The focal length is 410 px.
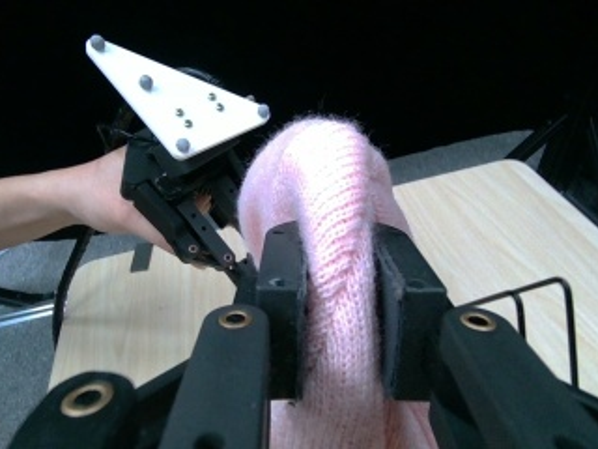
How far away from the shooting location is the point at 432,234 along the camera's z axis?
0.474m

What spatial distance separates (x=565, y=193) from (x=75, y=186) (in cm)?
160.4

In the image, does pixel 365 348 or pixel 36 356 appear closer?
pixel 365 348

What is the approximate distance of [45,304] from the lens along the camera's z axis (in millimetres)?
1270

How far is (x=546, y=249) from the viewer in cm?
44.2

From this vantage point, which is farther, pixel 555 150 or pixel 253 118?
pixel 555 150

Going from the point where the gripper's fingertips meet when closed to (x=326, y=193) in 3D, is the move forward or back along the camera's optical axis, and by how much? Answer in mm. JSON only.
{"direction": "back", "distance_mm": 18}

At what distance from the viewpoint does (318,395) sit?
0.084 meters

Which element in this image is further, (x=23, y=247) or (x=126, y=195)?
(x=23, y=247)

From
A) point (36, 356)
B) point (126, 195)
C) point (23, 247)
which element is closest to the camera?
point (126, 195)

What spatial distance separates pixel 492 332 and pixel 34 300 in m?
1.515

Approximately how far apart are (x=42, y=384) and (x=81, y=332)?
93.3cm

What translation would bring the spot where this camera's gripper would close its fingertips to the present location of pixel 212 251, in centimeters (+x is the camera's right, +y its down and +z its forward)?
(-6.0, 1.0, 13.3)

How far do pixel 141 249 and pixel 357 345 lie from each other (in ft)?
1.560

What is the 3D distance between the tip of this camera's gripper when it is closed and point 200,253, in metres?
0.149

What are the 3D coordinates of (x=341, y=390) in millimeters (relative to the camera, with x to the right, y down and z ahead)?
(9, 34, 83)

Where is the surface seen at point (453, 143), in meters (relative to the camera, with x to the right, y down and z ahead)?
(0.526, -0.278, 1.392)

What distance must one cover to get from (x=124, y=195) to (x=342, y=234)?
0.194m

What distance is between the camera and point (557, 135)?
1.308 m

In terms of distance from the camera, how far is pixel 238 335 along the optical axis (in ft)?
0.212

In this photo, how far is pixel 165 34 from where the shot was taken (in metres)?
0.934

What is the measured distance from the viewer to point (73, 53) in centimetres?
91.7

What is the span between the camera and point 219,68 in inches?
39.93

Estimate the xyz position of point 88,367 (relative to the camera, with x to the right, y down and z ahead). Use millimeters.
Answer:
(-208, 142, 397)

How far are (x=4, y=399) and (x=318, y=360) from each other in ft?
4.654

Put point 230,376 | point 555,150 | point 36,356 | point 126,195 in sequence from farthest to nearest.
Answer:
point 555,150 → point 36,356 → point 126,195 → point 230,376

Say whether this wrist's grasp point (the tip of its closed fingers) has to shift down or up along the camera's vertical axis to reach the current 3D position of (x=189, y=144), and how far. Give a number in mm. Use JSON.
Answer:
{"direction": "up", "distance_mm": 44}
